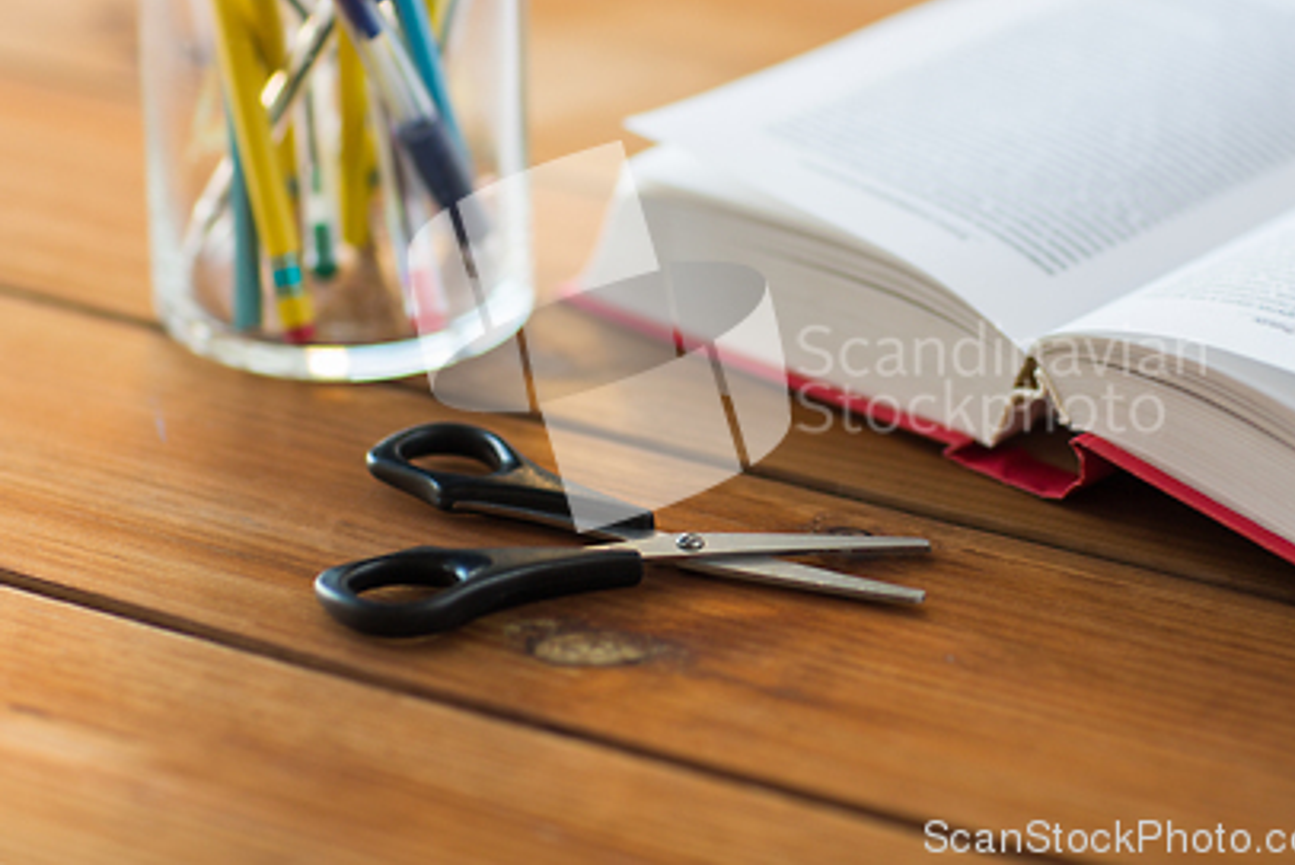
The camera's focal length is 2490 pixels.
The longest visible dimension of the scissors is 4.7 inches.
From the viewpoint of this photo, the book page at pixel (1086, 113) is 23.7 inches away.
